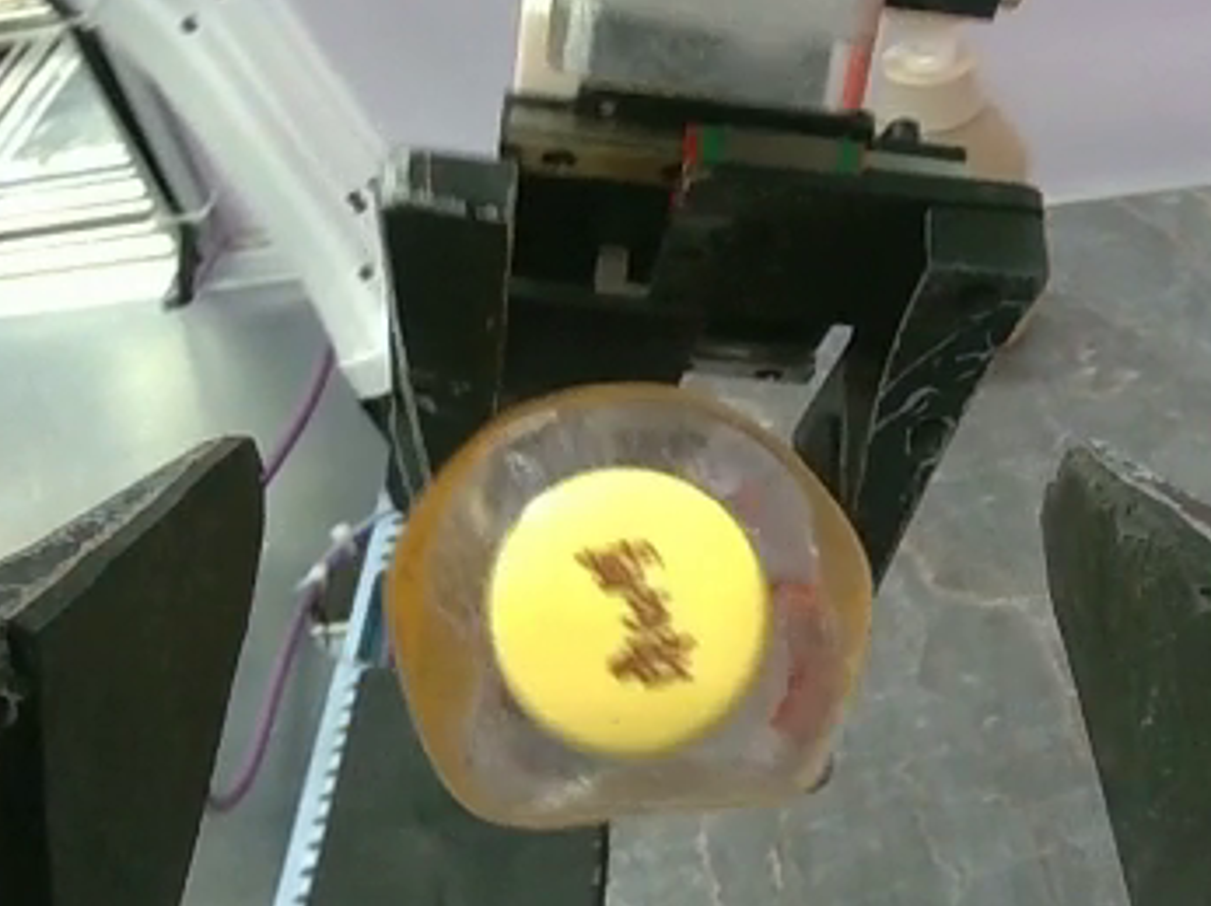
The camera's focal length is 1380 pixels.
[INFO] breadth of the yellow cap: 2.9 cm
